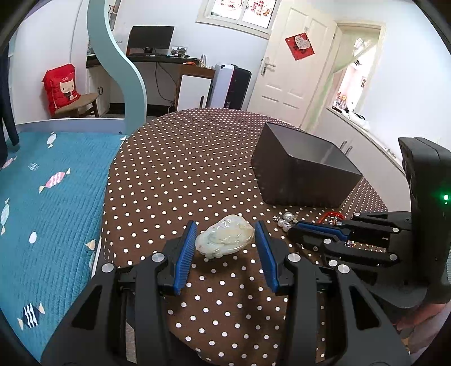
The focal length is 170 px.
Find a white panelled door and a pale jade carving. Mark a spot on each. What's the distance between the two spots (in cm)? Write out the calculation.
White panelled door: pixel (290, 62), depth ≈ 167.3 cm
Pale jade carving: pixel (225, 238), depth ≈ 11.3 cm
Gap across the image ≈ 174.0 cm
Depth gap = 167.3 - 11.3 = 156.0 cm
Total distance = sqrt(gap across the image^2 + depth gap^2) = sqrt(174.0^2 + 156.0^2) = 233.7 cm
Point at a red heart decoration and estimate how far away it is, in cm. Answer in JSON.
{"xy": [299, 46], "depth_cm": 151.4}
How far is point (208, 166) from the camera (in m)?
0.233
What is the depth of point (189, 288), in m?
0.111
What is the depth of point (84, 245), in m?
0.320
